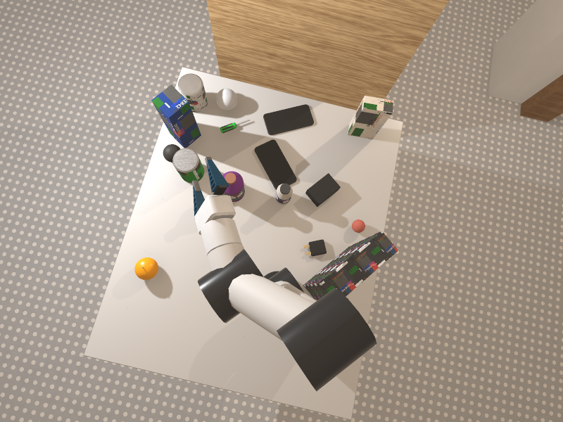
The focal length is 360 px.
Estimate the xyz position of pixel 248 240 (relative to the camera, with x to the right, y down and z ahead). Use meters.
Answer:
(-0.099, 0.089, 1.089)

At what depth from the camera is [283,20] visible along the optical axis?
1314 mm

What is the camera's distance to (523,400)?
1882 mm

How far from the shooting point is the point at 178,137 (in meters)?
1.06

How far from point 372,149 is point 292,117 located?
0.933 ft

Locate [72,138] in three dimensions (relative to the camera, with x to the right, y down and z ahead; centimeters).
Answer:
(-119.1, -41.4, 203.8)

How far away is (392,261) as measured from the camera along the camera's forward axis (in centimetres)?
199.9

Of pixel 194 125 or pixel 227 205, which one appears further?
pixel 194 125

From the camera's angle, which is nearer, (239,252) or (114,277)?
(239,252)

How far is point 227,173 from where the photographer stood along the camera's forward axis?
102.0cm

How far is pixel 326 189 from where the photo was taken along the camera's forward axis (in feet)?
3.60

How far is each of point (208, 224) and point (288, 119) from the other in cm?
60.1

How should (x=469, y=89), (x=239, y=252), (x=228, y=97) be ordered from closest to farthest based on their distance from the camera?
1. (x=239, y=252)
2. (x=228, y=97)
3. (x=469, y=89)

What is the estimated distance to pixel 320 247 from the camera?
108.0 centimetres

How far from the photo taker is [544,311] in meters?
1.99

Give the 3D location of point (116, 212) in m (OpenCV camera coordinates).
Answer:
(-0.904, 0.010, 1.963)

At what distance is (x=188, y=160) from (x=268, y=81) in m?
0.88

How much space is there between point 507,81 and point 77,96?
99.42 inches

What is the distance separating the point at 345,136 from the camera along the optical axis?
1.18 m

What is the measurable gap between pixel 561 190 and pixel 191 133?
2233 millimetres

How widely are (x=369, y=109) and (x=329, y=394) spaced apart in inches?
32.00

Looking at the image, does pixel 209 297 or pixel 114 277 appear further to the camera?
pixel 114 277

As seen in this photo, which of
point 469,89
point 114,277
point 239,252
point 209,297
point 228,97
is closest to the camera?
point 209,297
